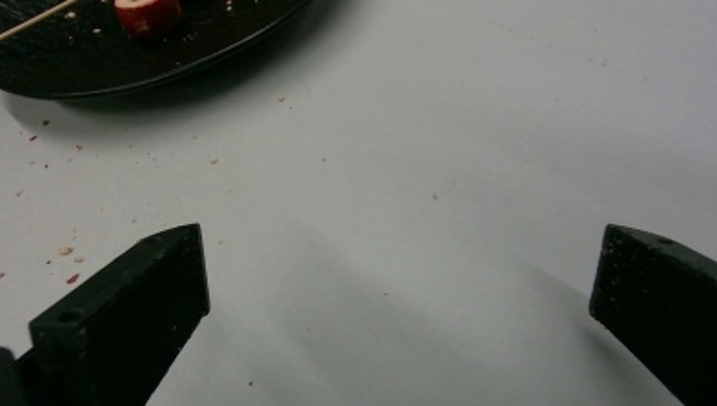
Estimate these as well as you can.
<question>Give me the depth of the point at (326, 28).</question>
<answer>0.19 m</answer>
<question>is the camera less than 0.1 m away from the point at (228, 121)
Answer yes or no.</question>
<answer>no</answer>
